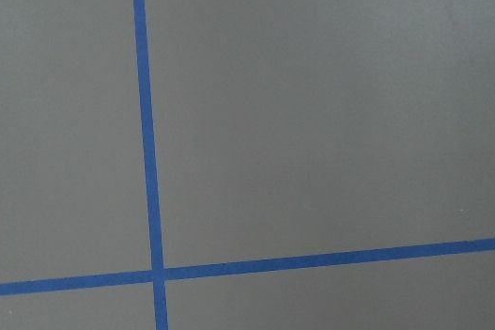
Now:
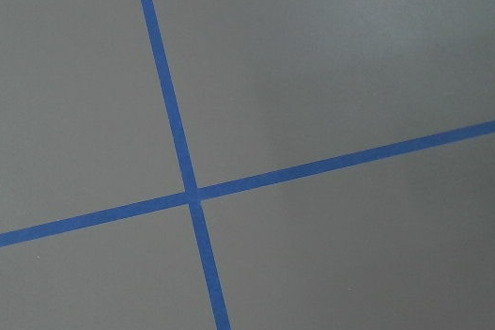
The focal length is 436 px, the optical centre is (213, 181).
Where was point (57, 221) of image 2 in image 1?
[31, 281]
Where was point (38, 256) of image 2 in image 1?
[10, 310]
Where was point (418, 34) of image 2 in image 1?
[403, 142]
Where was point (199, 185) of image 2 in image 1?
[166, 266]
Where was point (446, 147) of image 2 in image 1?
[405, 261]
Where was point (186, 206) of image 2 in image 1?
[150, 284]
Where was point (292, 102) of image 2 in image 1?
[266, 196]
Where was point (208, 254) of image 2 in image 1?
out of view
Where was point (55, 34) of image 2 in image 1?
[48, 93]
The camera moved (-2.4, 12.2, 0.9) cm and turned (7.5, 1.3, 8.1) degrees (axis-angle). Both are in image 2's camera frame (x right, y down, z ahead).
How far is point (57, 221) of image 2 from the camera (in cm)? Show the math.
Match in image 1: (31, 281)
Lens distortion: small
With the camera's turn undone = (31, 281) rotated by (-7.5, -1.3, -8.1) degrees = (32, 372)
Parallax in y = 372 - 221 = 151 px
Pixels from centre = 372 - 181 = 191 px
Depth = (focal length * move down - pixels from centre * move ahead) / parallax = (436 * 12.2 - 191 * 0.9) / 151 = (5319.2 - 171.9) / 151 = 5147.3 / 151 = 34.1 cm
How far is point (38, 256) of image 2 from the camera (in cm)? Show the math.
Match in image 1: (10, 310)
Lens distortion: small
With the camera's turn undone = (10, 310) rotated by (-7.5, -1.3, -8.1) degrees = (12, 407)
Parallax in y = 407 - 256 = 151 px
Pixels from centre = 407 - 181 = 226 px
Depth = (focal length * move down - pixels from centre * move ahead) / parallax = (436 * 12.2 - 226 * 0.9) / 151 = (5319.2 - 203.4) / 151 = 5115.8 / 151 = 33.9 cm
